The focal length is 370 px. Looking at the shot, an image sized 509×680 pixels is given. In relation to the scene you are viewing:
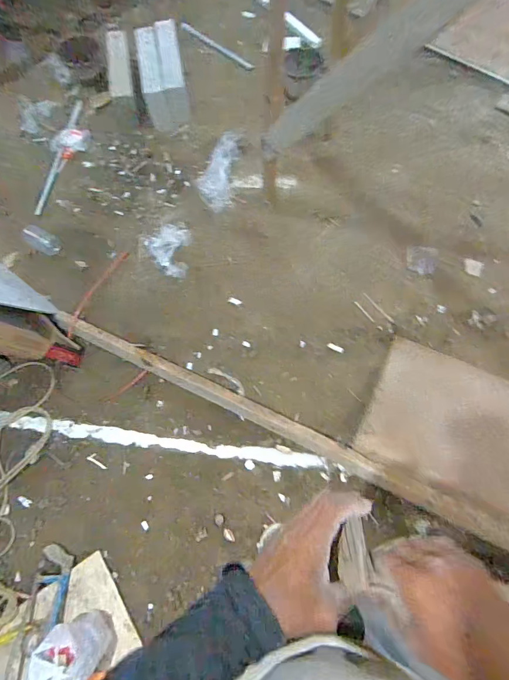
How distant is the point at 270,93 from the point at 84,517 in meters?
2.37

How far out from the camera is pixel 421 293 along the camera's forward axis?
1541mm

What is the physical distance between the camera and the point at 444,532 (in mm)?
1142

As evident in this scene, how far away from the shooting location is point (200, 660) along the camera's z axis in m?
0.33

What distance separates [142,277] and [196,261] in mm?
257

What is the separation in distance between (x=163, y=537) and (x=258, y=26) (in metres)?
2.77

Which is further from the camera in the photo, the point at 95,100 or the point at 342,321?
the point at 95,100

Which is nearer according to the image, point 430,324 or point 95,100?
point 430,324

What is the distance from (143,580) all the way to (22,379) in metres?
0.86

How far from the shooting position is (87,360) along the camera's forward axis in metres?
1.47

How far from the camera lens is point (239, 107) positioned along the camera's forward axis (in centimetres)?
220.8

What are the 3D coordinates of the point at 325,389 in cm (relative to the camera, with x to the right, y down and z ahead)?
(27.3, 19.2, 141.9)

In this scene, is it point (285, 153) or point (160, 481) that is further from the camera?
point (285, 153)

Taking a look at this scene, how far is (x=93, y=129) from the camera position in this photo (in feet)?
6.63

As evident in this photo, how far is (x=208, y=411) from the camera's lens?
4.504ft

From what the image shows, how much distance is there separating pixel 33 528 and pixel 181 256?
1.20m

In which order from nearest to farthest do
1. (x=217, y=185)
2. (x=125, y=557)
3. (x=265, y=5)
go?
(x=125, y=557), (x=217, y=185), (x=265, y=5)

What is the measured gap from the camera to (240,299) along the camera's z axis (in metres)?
1.54

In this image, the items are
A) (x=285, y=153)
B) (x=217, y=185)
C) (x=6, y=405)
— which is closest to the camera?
(x=6, y=405)

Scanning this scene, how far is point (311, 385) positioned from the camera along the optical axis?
1.43 m

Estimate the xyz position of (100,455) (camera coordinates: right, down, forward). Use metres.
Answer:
(-0.563, 0.423, 1.342)

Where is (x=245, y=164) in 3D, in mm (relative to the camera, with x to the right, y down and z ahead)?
(-47, -908, 1898)

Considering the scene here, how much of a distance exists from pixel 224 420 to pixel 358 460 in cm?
48.8
